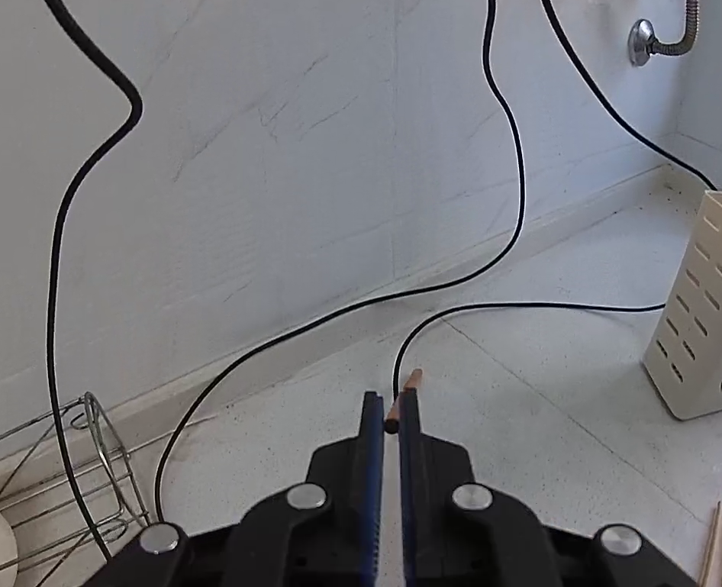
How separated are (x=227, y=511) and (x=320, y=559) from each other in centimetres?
24.8

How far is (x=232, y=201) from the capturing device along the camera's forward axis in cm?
28.7

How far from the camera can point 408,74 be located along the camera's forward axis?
1.012 ft

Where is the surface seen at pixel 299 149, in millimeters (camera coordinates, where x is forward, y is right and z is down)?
(295, -41, -93)

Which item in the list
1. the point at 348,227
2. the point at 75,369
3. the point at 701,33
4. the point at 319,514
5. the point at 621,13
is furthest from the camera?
the point at 701,33

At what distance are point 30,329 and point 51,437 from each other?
86 mm

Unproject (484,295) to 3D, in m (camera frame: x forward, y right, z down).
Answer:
(0.452, 0.121, 0.001)

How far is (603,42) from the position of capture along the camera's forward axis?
40.8 cm

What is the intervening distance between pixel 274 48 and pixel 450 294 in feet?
0.928

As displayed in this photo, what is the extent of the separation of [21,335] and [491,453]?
12.78 inches

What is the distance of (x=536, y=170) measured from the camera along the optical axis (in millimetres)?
453

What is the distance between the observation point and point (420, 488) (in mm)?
84

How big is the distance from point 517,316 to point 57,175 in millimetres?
388

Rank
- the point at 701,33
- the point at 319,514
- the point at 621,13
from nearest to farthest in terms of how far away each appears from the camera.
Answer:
the point at 319,514 → the point at 621,13 → the point at 701,33

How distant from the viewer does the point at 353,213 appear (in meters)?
0.348

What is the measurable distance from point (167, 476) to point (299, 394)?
0.403 feet

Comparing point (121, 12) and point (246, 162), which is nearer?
point (121, 12)

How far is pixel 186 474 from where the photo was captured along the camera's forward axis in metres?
0.303

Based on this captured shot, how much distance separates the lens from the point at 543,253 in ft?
1.665

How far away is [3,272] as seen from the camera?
0.703 feet

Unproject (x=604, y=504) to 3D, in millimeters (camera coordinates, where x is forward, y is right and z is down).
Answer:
(262, 161, 144)

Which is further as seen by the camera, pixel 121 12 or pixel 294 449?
pixel 294 449
